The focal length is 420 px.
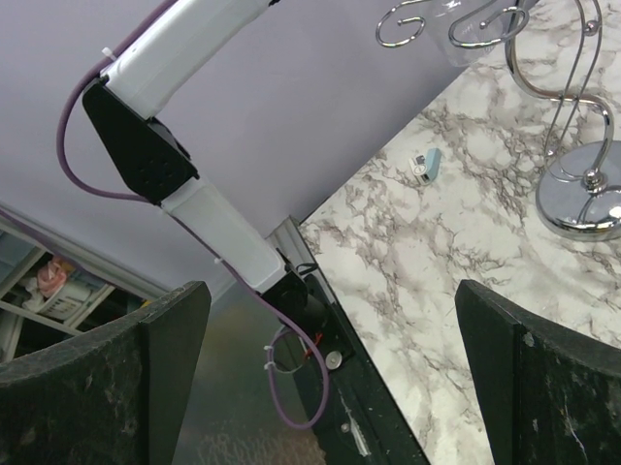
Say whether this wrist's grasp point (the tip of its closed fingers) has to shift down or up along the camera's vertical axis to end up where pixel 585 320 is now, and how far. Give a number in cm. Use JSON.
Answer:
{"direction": "down", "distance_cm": 7.8}

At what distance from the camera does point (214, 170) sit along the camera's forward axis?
2.694ft

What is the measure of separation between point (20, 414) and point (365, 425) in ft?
1.788

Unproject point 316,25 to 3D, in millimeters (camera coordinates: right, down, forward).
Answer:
(13, -360, 732)

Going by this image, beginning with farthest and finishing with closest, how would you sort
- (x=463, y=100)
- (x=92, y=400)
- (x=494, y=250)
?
(x=463, y=100), (x=494, y=250), (x=92, y=400)

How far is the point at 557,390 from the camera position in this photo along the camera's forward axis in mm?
74

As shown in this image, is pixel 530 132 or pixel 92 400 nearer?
pixel 92 400

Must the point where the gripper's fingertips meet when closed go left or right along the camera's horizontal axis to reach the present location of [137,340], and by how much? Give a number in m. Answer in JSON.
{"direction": "left", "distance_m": 0.049}

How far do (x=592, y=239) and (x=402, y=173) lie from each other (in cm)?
35.6

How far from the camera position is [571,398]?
2.72 inches

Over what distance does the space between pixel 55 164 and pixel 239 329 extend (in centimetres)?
42.5

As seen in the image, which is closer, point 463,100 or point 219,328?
point 463,100

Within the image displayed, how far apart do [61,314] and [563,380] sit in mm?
2716

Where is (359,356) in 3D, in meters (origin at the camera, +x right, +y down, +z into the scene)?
(0.073, 0.182, 0.616)

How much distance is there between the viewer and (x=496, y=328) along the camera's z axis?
0.106m

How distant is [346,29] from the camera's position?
74.9 cm

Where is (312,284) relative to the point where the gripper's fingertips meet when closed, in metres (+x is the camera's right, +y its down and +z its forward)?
(-0.002, 0.073, 0.610)

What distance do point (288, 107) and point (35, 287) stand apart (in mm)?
2104

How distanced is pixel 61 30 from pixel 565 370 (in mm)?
757

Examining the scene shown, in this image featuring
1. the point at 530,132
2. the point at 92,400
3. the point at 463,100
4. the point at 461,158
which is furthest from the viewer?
the point at 463,100

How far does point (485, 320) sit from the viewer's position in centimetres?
11.4

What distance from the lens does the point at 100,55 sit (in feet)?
2.176

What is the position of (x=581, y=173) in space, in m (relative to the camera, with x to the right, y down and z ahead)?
(0.349, -0.076, 0.510)

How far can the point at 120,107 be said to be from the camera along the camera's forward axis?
425mm

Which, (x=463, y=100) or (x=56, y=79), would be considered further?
(x=463, y=100)

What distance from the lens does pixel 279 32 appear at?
2.361 ft

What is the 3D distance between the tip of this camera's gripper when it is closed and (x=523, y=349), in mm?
72
